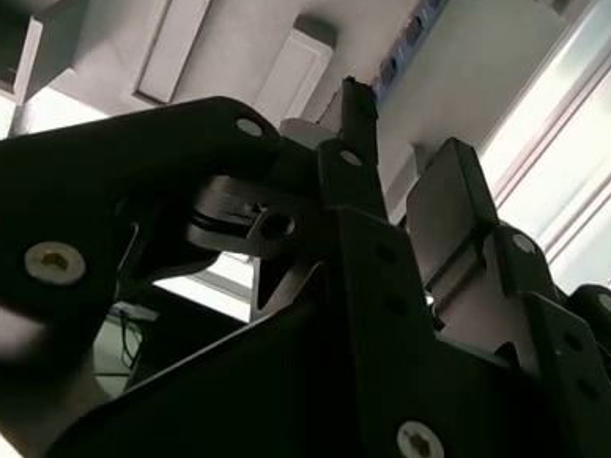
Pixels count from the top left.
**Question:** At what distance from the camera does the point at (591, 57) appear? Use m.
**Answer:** 0.229 metres, roughly.

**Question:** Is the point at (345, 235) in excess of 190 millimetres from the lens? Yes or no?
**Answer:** no

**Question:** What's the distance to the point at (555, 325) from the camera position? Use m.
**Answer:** Roughly 0.094 metres.

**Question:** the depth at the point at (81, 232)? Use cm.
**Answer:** Around 7.6 centimetres.

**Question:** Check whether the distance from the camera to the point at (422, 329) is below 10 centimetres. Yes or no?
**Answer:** yes

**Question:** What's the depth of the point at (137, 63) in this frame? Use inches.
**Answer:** Around 9.2 inches.

